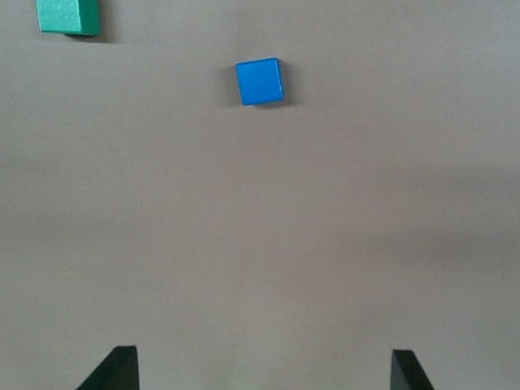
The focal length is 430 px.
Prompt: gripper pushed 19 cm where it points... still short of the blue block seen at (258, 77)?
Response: Yes

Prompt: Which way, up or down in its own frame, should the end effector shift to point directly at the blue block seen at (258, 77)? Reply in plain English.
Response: To aim directly at the blue block seen at (258, 77), the end effector must shift, in its own frame, up.

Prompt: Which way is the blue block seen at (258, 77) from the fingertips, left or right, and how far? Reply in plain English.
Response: The horizontal offset in the image from the tool tip to the blue block seen at (258, 77) is 3.2 cm left.

